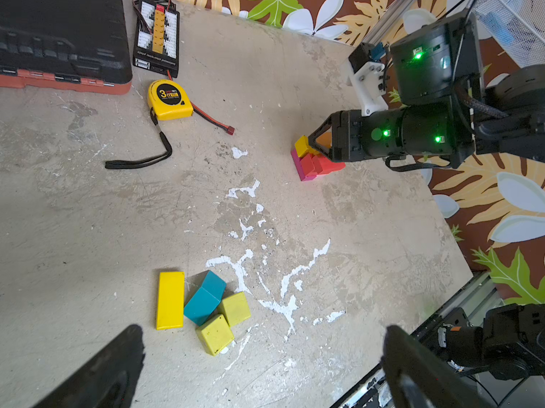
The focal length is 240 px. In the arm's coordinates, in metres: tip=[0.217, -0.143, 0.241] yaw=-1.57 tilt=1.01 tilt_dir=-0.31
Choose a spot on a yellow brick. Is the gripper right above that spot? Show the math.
Yellow brick: at (169, 305)
Spot straight below the gripper: (171, 339)
Offset right in the image: about -0.009 m
Offset up in the image: about 0.033 m
Image right, in the arm's axes = (cos(yaw), sin(yaw)) = (cos(-1.57), sin(-1.57)) = (0.001, -1.000)
Image up, in the arm's axes = (-sin(yaw), cos(yaw)) = (1.000, 0.001)
Move = offset right * image right + offset up * image up = -0.009 * (0.001, -1.000) + 0.033 * (1.000, 0.001) = (0.033, 0.009) m
Target = tip + move = (0.217, -0.143) + (0.033, 0.009) = (0.250, -0.134) m
Distance to move = sqrt(0.033^2 + 0.009^2) = 0.034 m
Lined up (within 0.02 m)? 0.034 >= 0.02, so no
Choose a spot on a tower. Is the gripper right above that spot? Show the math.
Tower: at (312, 164)
Spot straight below the gripper: (171, 339)
Offset right in the image: about 0.189 m
Offset up in the image: about 0.254 m
Image right, in the arm's axes = (cos(yaw), sin(yaw)) = (cos(-1.57), sin(-1.57)) = (0.001, -1.000)
Image up, in the arm's axes = (-sin(yaw), cos(yaw)) = (1.000, 0.001)
Move = offset right * image right + offset up * image up = 0.189 * (0.001, -1.000) + 0.254 * (1.000, 0.001) = (0.254, -0.189) m
Target = tip + move = (0.217, -0.143) + (0.254, -0.189) = (0.471, -0.332) m
Distance to move = sqrt(0.254^2 + (-0.189)^2) = 0.317 m
Lined up (within 0.02 m)? 0.317 >= 0.02, so no
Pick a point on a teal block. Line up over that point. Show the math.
Teal block: at (205, 298)
Spot straight below the gripper: (171, 339)
Offset right in the image: about 0.030 m
Offset up in the image: about 0.041 m
Image right, in the arm's axes = (cos(yaw), sin(yaw)) = (cos(-1.57), sin(-1.57)) = (0.001, -1.000)
Image up, in the arm's axes = (-sin(yaw), cos(yaw)) = (1.000, 0.001)
Move = offset right * image right + offset up * image up = 0.030 * (0.001, -1.000) + 0.041 * (1.000, 0.001) = (0.041, -0.030) m
Target = tip + move = (0.217, -0.143) + (0.041, -0.030) = (0.258, -0.173) m
Distance to move = sqrt(0.041^2 + (-0.030)^2) = 0.051 m
Lined up already (within 0.02 m)? 0.051 >= 0.02, so no
